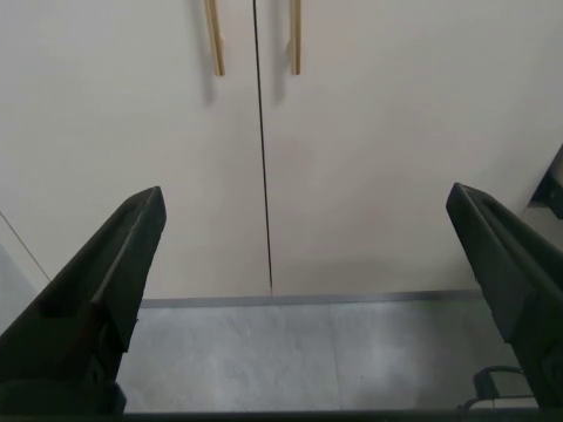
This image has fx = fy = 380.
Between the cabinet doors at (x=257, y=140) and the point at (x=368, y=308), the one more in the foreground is the cabinet doors at (x=257, y=140).
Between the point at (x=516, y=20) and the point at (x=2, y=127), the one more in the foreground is the point at (x=516, y=20).
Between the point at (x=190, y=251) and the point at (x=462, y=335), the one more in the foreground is the point at (x=190, y=251).
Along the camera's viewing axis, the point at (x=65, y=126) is 43 cm out.
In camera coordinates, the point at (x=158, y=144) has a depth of 45 cm.
